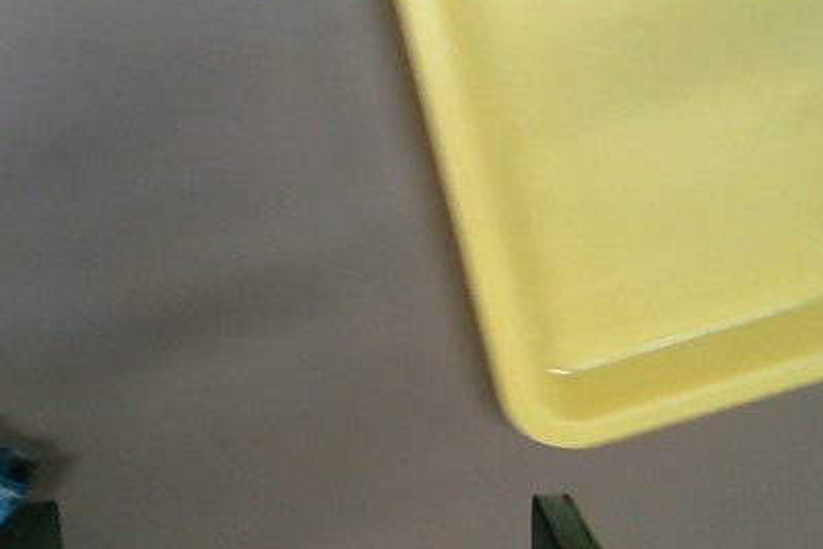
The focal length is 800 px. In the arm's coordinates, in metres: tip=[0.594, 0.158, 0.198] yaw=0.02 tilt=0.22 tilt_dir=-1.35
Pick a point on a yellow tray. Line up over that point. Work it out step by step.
Yellow tray: at (706, 11)
Spot straight below the gripper: (301, 211)
Error right in the picture ≈ 0.174 m
Error up in the picture ≈ 0.084 m
Picture right, in the arm's axes = (cos(yaw), sin(yaw)) = (cos(0.02), sin(0.02)) = (1.000, 0.020)
Picture up, in the arm's axes = (-sin(yaw), cos(yaw)) = (-0.020, 1.000)
Move = error right × picture right + error up × picture up = 0.174 × (1.000, 0.020) + 0.084 × (-0.020, 1.000) = (0.172, 0.087) m
Target = tip + move = (0.594, 0.158) + (0.172, 0.087) = (0.766, 0.245) m
Length of the move = √(0.172² + 0.087²) = 0.193 m
Lined up already (within 0.02 m)? 0.193 ≥ 0.02, so no
